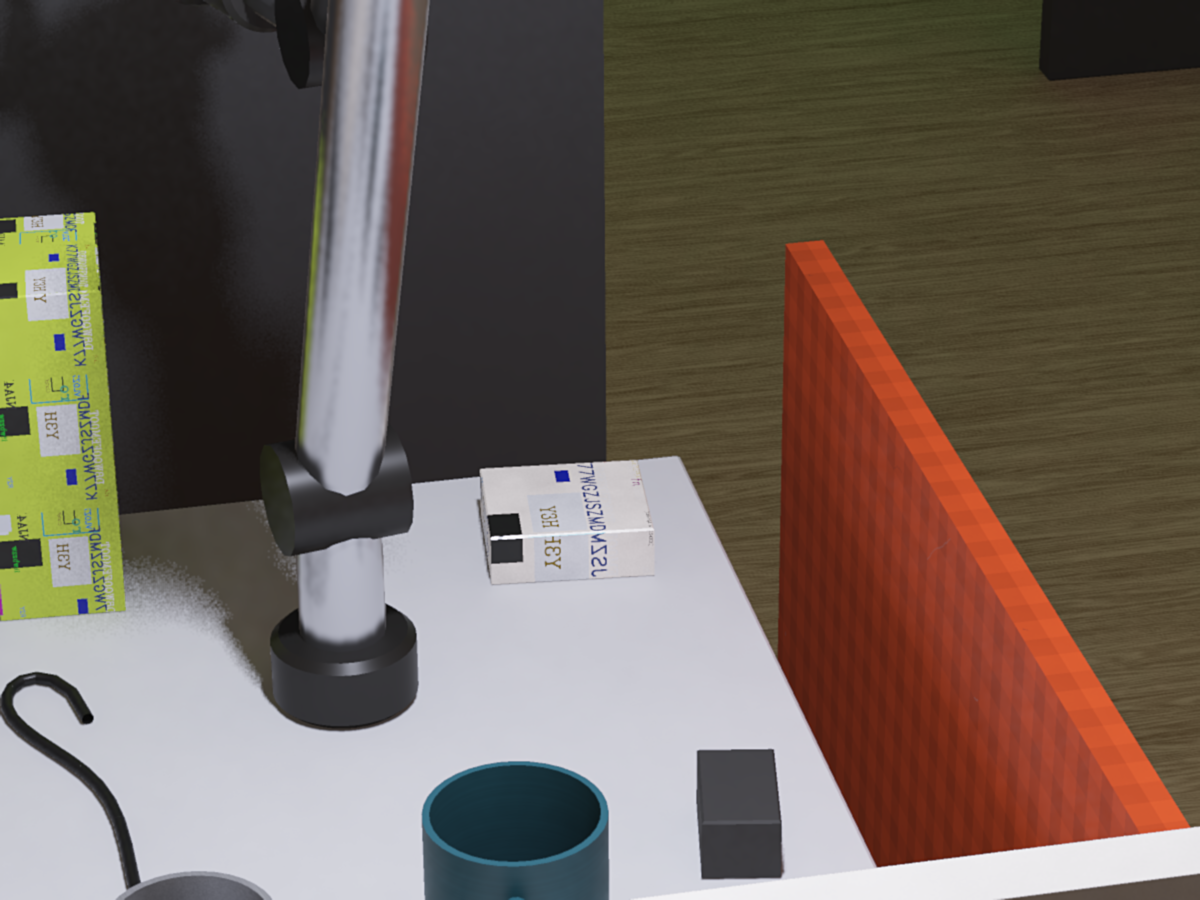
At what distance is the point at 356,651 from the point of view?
163.0cm

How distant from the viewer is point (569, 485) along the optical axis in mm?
1785

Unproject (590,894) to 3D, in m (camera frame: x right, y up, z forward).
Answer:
(-0.004, -0.173, 1.388)

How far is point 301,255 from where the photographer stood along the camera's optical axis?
6.679 feet

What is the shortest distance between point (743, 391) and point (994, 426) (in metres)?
0.256

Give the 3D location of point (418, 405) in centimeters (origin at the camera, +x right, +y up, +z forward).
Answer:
(-10.7, 2.6, 209.6)

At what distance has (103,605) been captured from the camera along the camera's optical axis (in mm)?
1728

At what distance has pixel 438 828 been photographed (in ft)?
4.645

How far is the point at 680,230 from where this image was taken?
3.904 metres

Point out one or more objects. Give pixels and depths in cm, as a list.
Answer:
- block [738, 813]: 152.2 cm

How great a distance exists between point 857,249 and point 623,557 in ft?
7.023

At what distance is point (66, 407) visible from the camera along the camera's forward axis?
1.675 meters

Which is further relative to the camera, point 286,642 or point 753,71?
point 753,71

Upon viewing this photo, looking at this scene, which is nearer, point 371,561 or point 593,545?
point 371,561

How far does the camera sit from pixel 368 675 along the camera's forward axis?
162.3 cm

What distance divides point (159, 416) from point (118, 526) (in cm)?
36.1

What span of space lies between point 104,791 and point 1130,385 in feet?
7.008

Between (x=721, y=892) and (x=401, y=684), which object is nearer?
(x=721, y=892)
